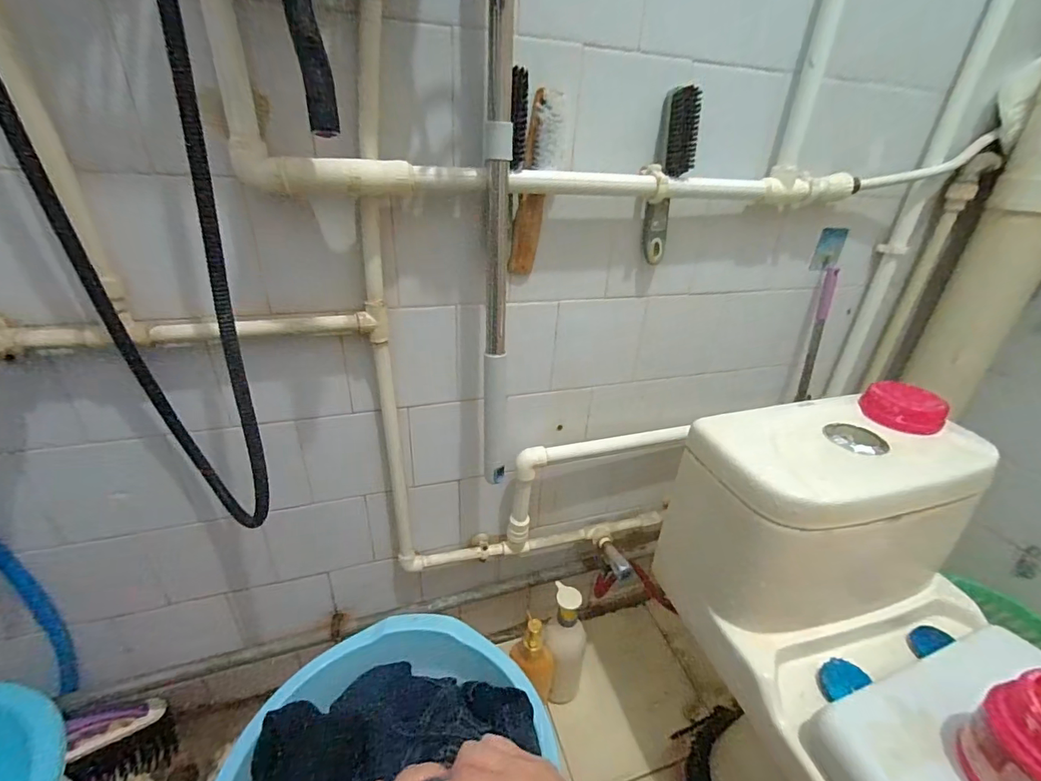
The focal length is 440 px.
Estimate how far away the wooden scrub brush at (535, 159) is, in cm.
55.3
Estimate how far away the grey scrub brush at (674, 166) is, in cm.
59.4
